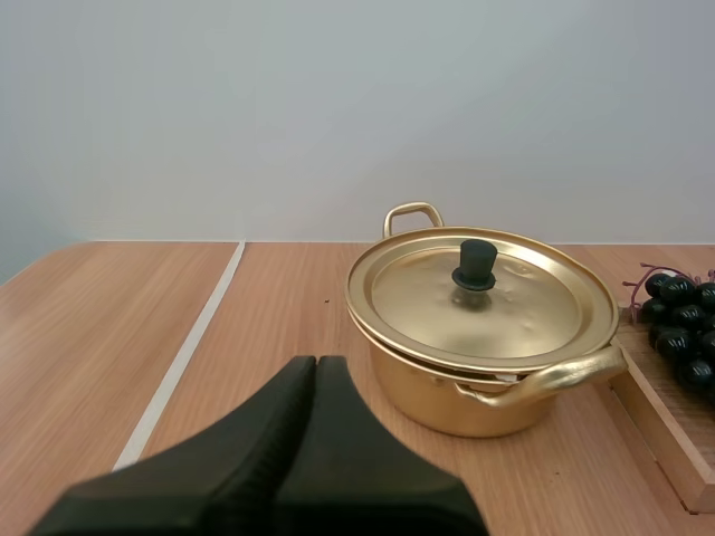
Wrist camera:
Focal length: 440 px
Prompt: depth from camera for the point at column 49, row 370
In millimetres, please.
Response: 325 millimetres

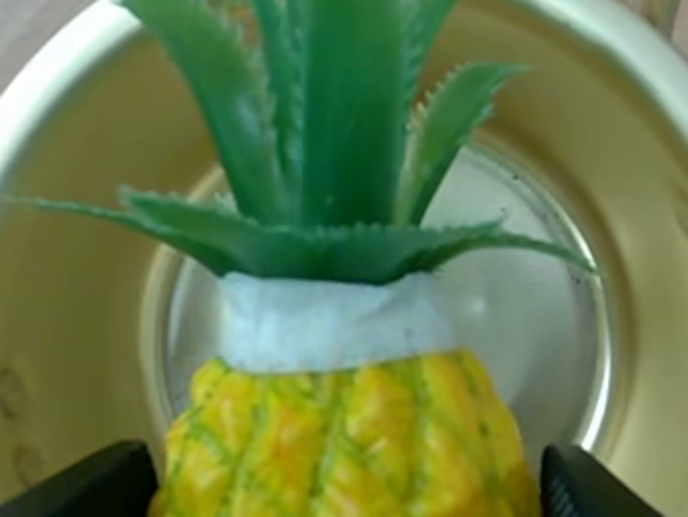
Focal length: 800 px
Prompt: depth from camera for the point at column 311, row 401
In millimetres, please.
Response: 97 millimetres

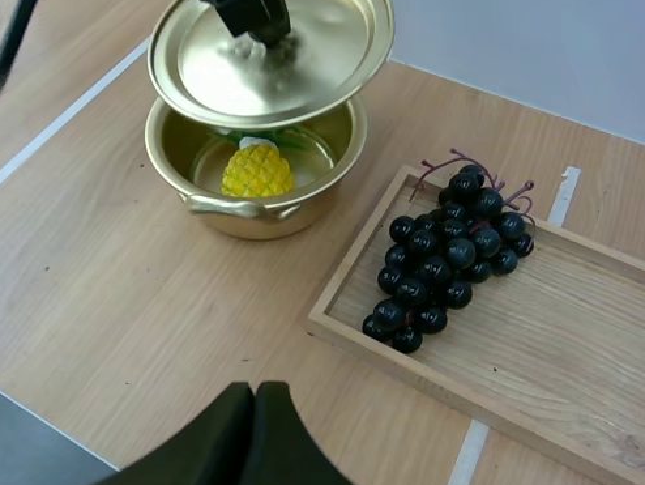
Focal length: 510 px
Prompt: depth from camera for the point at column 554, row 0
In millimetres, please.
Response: 418 millimetres

